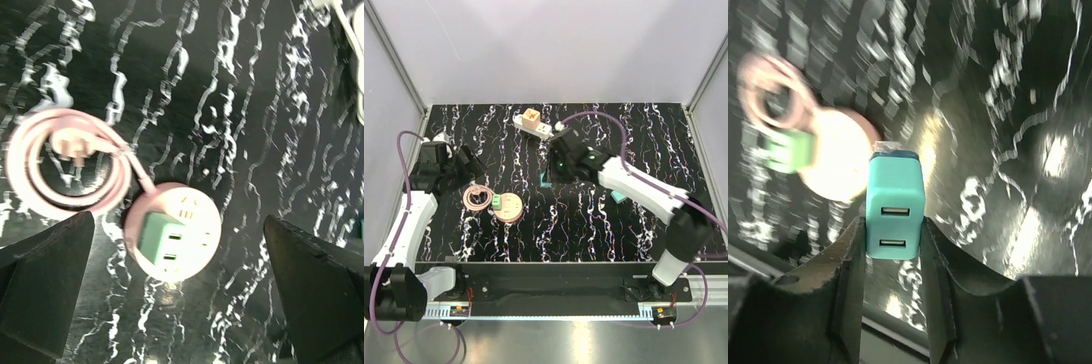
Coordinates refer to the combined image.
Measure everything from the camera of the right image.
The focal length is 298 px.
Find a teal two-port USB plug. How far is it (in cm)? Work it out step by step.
Position in the image: (894, 205)
Endpoints: (866, 198), (924, 203)
Span in pixels = sqrt((924 - 866)^2 + (203 - 198)^2) = 58 px
Real span ≈ 2.5 cm
Distance = focal length * real span / span in pixels = 298 * 2.5 / 58 = 12.8 cm
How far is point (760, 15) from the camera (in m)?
0.362
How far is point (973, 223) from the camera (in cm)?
30.8
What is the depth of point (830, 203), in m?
0.379
